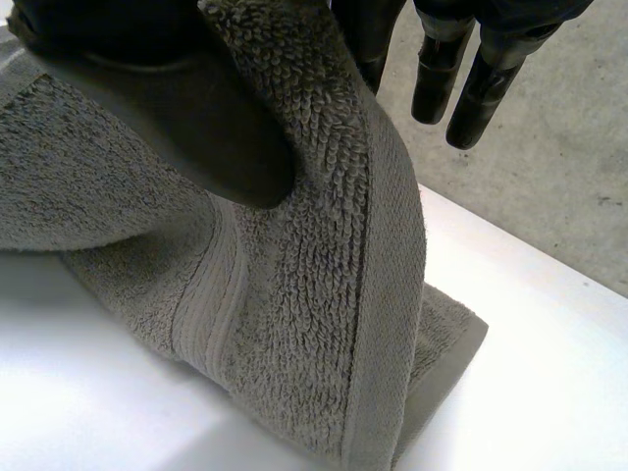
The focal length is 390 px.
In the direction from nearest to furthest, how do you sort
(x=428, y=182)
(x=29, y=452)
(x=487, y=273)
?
(x=29, y=452) < (x=487, y=273) < (x=428, y=182)

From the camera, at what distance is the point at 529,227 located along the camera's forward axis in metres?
0.604

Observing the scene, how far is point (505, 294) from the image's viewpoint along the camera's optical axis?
18.20 inches

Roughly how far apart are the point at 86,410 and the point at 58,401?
0.059ft

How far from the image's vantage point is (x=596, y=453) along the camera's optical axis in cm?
30.7

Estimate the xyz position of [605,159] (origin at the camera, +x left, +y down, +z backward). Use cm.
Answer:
(-41.0, -10.1, -53.1)

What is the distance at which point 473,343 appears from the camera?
0.345m

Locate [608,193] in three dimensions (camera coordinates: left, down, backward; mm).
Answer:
(-418, -54, -536)

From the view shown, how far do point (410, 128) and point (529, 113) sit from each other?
187mm

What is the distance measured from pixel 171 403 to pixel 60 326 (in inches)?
3.87

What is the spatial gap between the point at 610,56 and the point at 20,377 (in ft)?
2.342

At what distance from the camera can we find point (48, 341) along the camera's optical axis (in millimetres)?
256

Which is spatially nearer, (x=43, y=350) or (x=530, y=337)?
(x=43, y=350)

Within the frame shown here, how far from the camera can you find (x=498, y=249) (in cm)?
55.5

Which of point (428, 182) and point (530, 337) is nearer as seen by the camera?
point (530, 337)

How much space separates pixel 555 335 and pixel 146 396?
1.370 ft

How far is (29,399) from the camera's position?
0.226 m

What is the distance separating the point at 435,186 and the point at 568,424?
0.429 meters

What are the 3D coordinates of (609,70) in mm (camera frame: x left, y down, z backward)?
(-399, -216, -510)

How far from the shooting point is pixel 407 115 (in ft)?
2.245

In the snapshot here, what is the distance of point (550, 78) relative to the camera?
0.550m

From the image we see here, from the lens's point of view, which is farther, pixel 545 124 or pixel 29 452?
pixel 545 124

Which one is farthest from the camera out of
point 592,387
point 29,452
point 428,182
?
point 428,182
